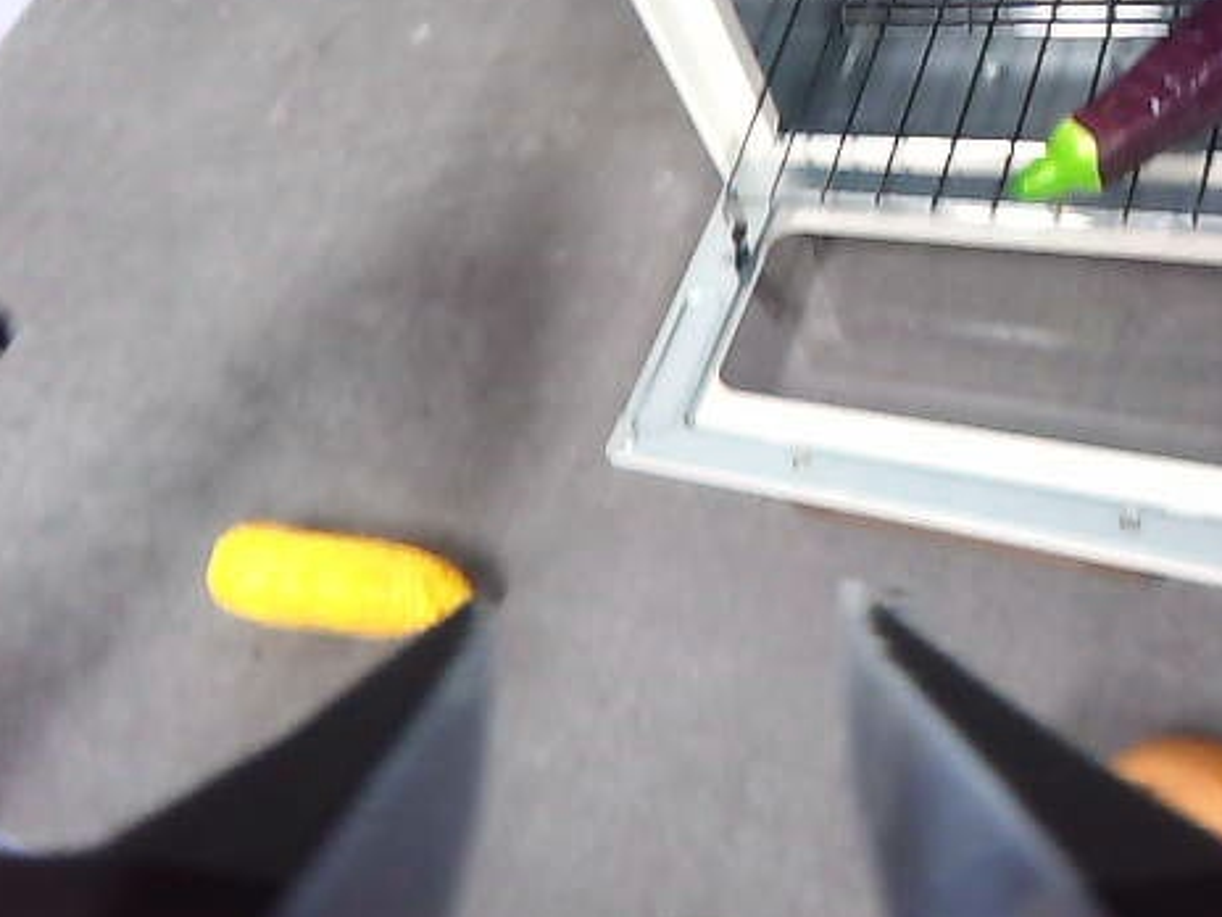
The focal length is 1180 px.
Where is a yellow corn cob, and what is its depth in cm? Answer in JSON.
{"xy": [283, 575], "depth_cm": 52.1}
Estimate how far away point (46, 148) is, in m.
0.833
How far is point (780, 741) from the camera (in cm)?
45.3
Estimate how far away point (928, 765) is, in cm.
10.1
